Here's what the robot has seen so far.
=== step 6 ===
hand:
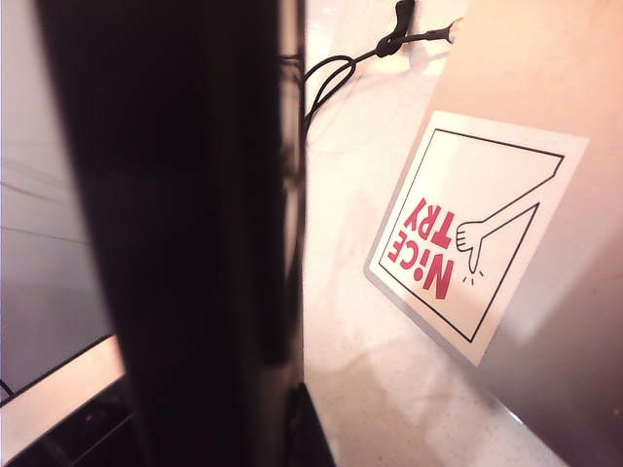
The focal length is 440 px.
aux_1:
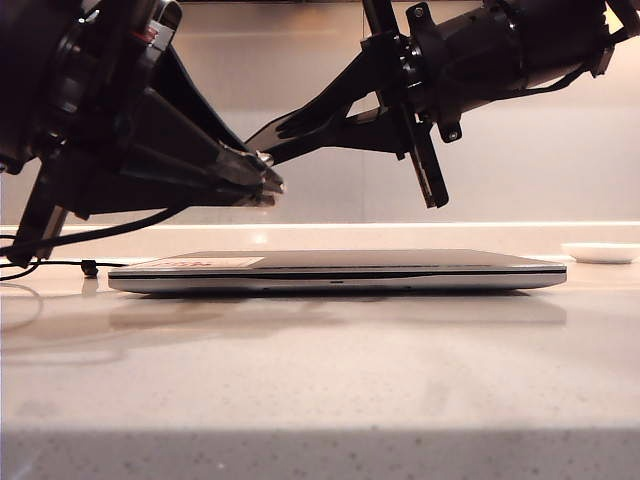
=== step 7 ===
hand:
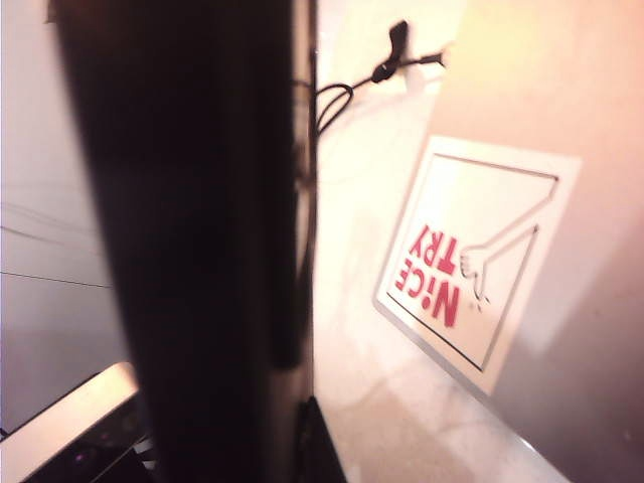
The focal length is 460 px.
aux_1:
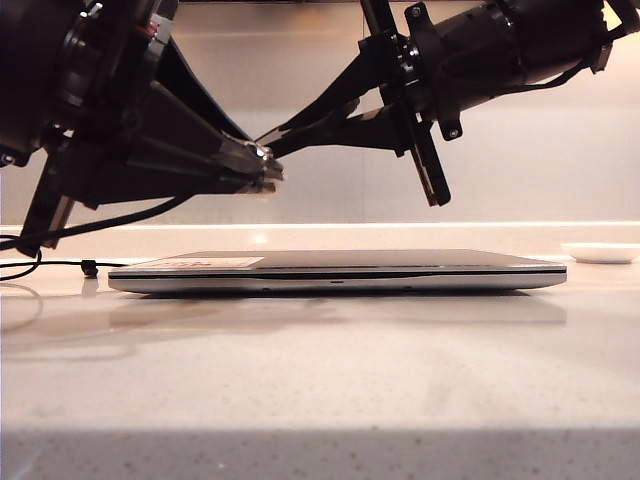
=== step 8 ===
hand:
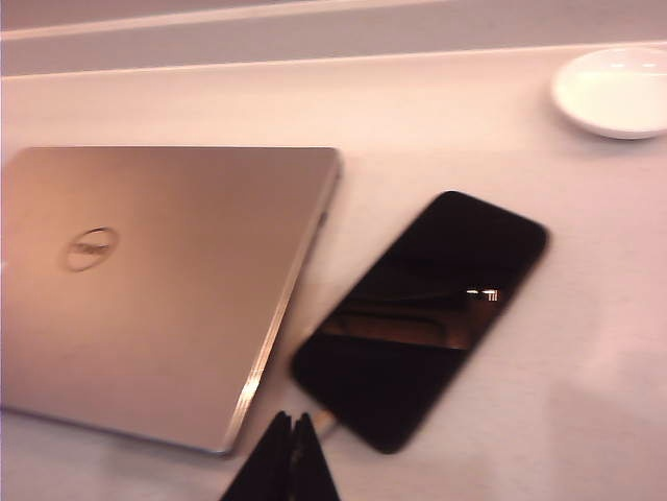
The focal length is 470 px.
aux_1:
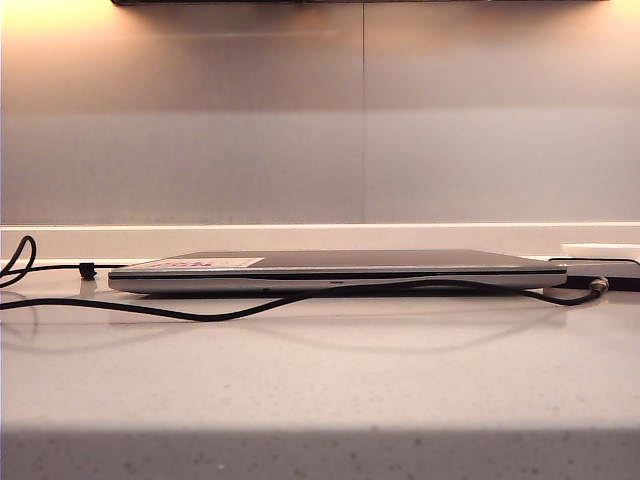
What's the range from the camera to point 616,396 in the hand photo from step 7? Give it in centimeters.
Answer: approx. 13.3 centimeters
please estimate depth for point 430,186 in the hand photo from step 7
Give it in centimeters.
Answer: approx. 23.0 centimeters
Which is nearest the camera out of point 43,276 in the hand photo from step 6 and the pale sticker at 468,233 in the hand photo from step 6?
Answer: the pale sticker at 468,233 in the hand photo from step 6
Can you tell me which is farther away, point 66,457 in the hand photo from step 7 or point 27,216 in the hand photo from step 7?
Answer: point 27,216 in the hand photo from step 7
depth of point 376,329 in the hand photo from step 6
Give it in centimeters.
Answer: approx. 26.4 centimeters
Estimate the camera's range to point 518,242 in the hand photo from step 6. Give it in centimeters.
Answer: approx. 16.6 centimeters
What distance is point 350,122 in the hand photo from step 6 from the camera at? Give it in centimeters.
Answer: approx. 35.2 centimeters
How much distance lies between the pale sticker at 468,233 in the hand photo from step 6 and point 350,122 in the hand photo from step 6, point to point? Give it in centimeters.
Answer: approx. 18.9 centimeters
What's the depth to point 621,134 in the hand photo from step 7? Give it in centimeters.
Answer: approx. 14.6 centimeters
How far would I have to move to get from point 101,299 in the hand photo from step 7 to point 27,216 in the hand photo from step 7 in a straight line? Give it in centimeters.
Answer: approx. 23.0 centimeters
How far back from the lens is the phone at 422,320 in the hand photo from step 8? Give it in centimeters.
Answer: approx. 27.0 centimeters
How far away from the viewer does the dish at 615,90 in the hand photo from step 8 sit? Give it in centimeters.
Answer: approx. 36.8 centimeters
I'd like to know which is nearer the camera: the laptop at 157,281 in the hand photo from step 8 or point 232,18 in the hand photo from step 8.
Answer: the laptop at 157,281 in the hand photo from step 8
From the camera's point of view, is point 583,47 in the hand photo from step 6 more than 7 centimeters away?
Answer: yes
